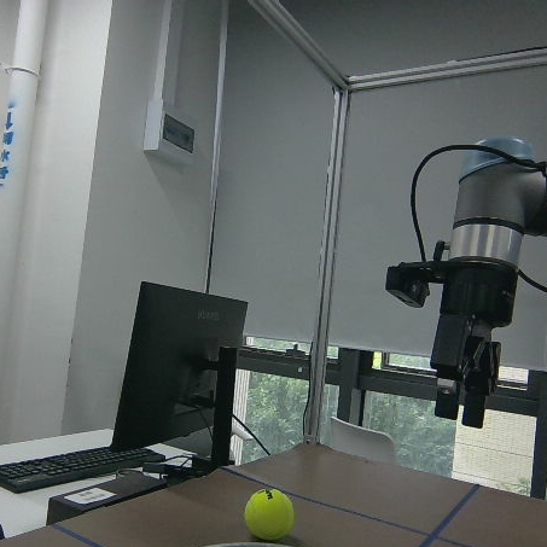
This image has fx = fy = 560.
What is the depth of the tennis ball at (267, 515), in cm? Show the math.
True span: about 6.7 cm
Endpoints: (244, 515), (294, 515)
Span in the image = 294 - 244 = 50 px
Depth = focal length * true span / span in the image = 560 * 6.7 / 50 = 75.0 cm
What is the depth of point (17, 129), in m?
2.41
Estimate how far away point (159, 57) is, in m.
2.64
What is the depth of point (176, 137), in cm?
268.7
